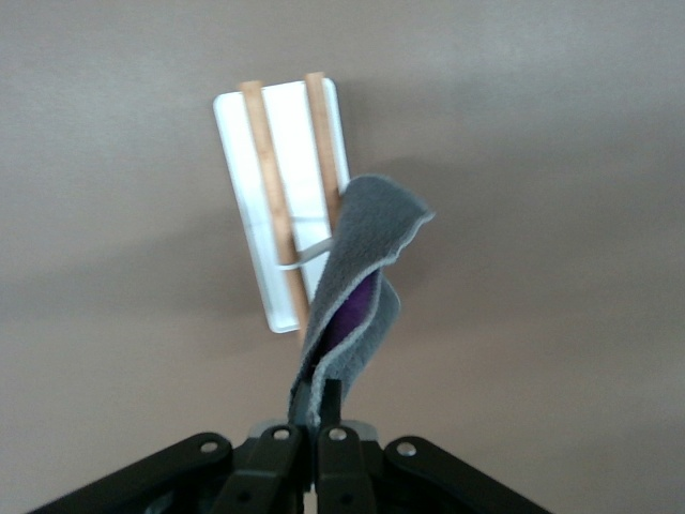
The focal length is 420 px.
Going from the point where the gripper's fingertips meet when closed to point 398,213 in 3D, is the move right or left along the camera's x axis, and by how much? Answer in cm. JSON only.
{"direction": "right", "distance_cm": 3.7}

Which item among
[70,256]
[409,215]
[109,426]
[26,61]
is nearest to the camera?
[409,215]

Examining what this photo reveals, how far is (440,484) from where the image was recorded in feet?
0.315

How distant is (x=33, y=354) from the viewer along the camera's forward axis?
0.413m

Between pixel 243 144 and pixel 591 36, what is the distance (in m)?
0.354

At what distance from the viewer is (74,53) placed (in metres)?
0.335

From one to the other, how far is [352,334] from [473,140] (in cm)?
32.6

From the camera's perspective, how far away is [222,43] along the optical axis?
0.351 metres

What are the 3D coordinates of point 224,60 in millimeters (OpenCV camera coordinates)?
(-105, -173, 356)

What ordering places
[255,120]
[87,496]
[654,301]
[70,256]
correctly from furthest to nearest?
1. [654,301]
2. [70,256]
3. [255,120]
4. [87,496]

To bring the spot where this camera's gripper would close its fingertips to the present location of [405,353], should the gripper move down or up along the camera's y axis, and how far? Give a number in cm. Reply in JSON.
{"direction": "down", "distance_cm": 4.7}

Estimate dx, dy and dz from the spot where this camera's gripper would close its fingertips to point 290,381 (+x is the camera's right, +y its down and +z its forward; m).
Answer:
(-0.053, 0.076, 0.313)

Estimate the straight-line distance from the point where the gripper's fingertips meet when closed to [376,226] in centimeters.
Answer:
9.3

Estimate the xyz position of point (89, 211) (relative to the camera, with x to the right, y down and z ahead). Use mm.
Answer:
(-235, -46, 377)

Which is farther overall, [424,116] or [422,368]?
[422,368]

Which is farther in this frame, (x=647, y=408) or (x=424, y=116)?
(x=647, y=408)

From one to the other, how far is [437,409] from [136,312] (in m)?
0.374

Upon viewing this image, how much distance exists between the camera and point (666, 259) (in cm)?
51.4

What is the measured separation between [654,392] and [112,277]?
0.718m

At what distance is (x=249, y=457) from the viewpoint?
10.6 cm

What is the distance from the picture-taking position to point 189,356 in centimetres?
44.4

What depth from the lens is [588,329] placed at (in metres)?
0.529

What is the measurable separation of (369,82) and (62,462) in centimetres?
52.2

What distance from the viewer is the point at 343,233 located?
20.8cm

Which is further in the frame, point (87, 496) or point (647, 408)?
point (647, 408)

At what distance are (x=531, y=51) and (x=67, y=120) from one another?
0.428 meters

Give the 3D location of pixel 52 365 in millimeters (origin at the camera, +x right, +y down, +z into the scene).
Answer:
(-300, 107, 420)
